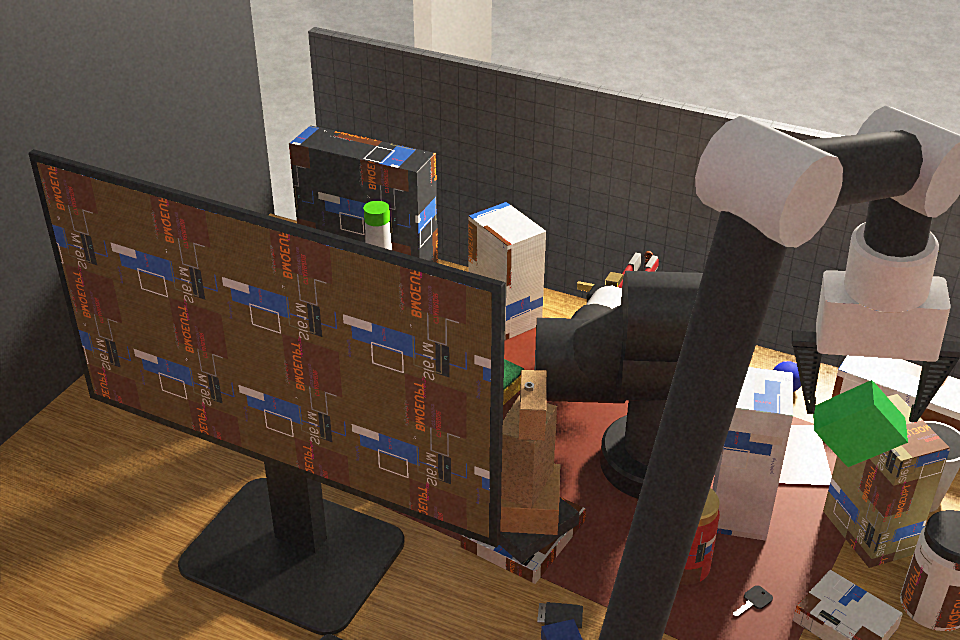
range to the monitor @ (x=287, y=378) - 1.19 m
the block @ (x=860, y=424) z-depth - 1.02 m
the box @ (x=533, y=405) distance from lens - 1.23 m
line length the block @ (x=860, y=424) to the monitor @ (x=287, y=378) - 0.55 m
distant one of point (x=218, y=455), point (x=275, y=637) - Point (x=218, y=455)
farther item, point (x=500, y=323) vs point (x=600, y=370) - Point (x=600, y=370)
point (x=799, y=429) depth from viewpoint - 1.53 m
